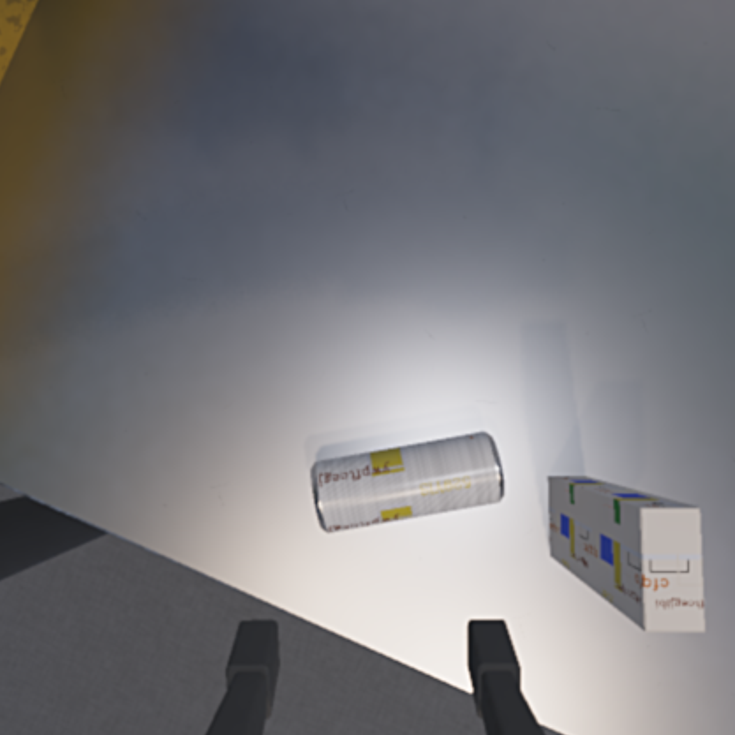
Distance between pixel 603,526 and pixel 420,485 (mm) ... 129
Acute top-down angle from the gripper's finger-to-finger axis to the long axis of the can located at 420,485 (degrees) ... 9
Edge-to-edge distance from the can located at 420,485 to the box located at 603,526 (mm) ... 38
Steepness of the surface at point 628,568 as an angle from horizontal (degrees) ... 90
